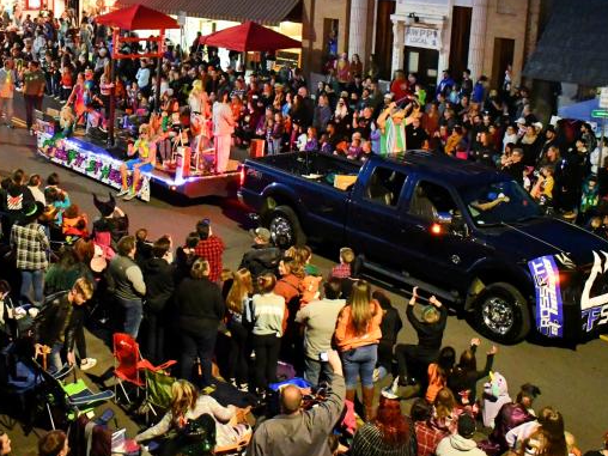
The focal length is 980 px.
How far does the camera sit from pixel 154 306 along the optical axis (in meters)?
10.3

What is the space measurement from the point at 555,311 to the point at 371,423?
197 inches

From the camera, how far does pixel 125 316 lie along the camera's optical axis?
35.0ft

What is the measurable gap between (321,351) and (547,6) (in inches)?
659

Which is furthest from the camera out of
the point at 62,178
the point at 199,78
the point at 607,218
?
the point at 199,78

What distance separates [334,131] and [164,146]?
4.05m

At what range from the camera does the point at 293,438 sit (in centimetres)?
667

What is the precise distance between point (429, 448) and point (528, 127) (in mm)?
12058

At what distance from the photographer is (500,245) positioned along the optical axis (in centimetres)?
1204

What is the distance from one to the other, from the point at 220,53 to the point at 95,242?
70.4ft

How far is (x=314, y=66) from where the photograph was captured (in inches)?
1155

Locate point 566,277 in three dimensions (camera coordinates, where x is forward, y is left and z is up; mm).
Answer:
(11645, -2975, -547)

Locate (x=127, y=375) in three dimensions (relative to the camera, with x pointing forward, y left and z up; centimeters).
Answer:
(981, 177, -148)

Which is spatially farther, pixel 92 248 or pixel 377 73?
pixel 377 73

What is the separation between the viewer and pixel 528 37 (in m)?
24.0

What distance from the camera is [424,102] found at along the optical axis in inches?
920

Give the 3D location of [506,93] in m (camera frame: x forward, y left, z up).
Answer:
(23.07, -4.64, 3.10)

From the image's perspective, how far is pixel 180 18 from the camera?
31.3 metres

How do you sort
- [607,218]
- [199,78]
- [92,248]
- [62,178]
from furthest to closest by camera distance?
1. [199,78]
2. [62,178]
3. [607,218]
4. [92,248]

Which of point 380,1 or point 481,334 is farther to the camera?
point 380,1

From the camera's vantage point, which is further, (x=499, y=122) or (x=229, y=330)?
(x=499, y=122)

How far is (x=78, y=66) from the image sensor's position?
1120 inches

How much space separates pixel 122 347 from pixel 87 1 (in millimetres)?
30328
